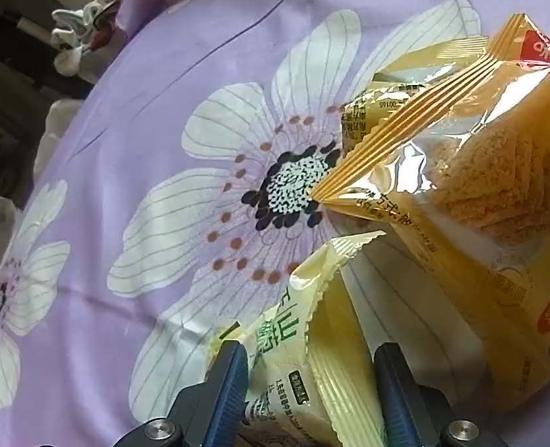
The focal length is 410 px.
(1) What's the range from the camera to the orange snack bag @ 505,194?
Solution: approx. 82 mm
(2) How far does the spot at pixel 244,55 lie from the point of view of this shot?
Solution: approx. 289 mm
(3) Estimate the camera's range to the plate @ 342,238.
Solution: I don't see a plate.
